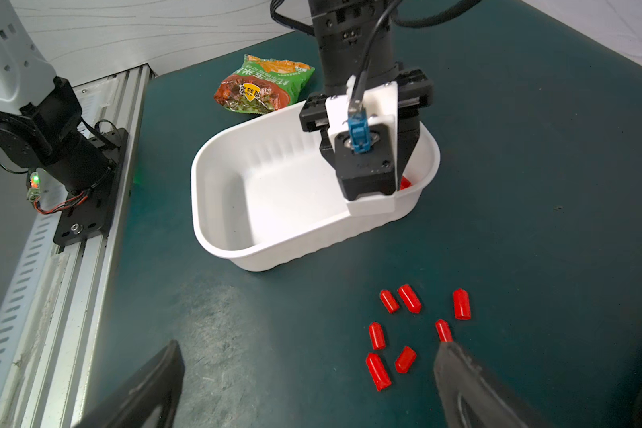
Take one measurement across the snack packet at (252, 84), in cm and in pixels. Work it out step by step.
Real size: about 11.7 cm
Endpoints: (223, 80), (300, 91)
Size in pixels = sqrt((300 - 223)^2 + (91 - 80)^2) = 78 px
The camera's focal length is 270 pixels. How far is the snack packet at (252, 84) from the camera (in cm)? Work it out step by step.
Distance = focal length * real size / size in pixels = 270 * 11.7 / 78 = 40.5 cm
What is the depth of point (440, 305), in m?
0.254
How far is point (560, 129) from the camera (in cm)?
34.7
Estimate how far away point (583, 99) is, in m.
0.368
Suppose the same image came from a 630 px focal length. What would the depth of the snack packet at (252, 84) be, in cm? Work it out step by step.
Distance = focal length * real size / size in pixels = 630 * 11.7 / 78 = 94.5 cm
